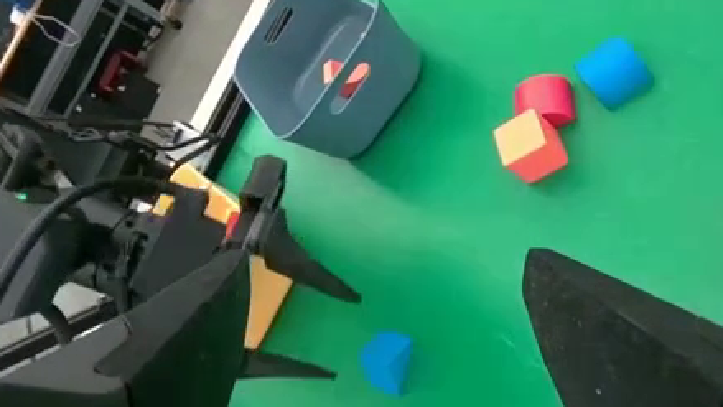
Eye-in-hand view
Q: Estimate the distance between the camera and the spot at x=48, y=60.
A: ~132.8 inches
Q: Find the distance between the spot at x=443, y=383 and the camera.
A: ~13.4 inches
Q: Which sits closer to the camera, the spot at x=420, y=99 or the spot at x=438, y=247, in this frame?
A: The spot at x=438, y=247
